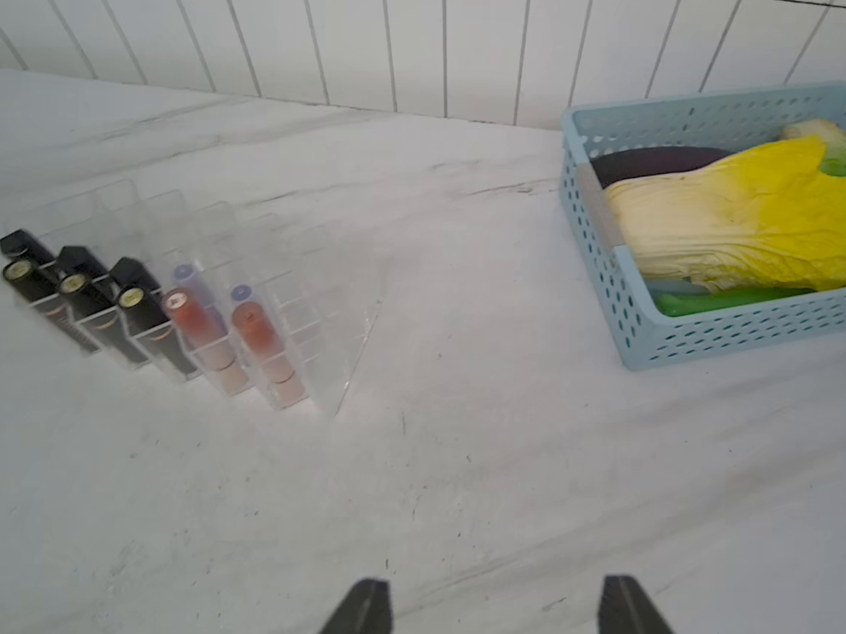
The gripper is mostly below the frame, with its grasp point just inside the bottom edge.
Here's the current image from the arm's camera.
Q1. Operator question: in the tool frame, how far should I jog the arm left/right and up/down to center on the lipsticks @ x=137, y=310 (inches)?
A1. Left 8.9in, down 1.7in.

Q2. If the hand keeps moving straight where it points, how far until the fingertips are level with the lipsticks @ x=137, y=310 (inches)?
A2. 8.5in.

